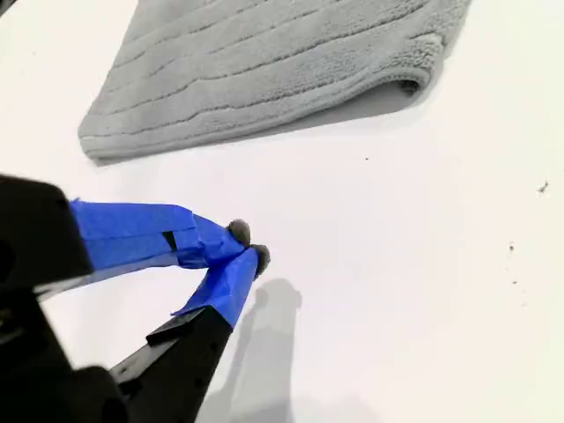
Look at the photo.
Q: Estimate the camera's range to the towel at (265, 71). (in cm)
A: 20.7 centimeters.
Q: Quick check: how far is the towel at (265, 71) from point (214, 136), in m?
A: 0.043 meters.
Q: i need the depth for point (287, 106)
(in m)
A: 0.187 meters.
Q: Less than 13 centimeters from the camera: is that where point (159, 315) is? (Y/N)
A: N.
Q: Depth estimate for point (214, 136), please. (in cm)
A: 21.3 centimeters.
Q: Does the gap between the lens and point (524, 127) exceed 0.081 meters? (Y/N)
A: Y.
